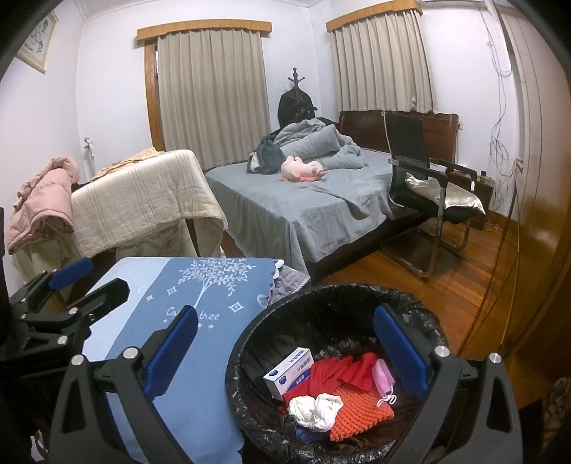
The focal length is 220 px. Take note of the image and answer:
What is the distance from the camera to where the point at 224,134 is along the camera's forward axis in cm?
254.2

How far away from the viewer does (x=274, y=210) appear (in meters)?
1.05

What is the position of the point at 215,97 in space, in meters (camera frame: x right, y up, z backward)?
(-0.897, 1.879, -2.257)

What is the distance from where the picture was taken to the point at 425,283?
1.08 meters

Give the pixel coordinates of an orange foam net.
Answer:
(360, 409)

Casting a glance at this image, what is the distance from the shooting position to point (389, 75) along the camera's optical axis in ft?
6.10

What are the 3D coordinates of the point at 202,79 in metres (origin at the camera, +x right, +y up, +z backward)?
(-1.053, 2.072, -2.044)

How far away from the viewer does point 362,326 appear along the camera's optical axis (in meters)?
0.42

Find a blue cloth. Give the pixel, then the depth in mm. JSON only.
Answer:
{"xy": [205, 369], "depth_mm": 300}

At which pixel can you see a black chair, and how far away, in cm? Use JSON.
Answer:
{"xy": [428, 182], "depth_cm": 113.1}

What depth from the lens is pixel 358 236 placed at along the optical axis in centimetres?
120.5

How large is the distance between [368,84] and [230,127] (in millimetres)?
1942

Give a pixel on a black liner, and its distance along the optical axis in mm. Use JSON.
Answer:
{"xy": [286, 307], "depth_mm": 400}

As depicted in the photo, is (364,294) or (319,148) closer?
(364,294)

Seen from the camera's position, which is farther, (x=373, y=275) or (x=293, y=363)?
(x=373, y=275)

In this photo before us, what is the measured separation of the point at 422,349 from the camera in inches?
2.72

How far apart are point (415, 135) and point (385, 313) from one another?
1557 millimetres

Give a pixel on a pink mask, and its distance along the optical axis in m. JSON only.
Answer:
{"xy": [384, 378], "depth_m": 0.293}

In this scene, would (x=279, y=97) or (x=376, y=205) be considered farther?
(x=279, y=97)

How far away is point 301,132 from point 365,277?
4.251 ft

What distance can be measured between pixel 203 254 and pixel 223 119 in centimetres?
229.4

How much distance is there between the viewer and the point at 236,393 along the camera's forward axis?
24.4 centimetres
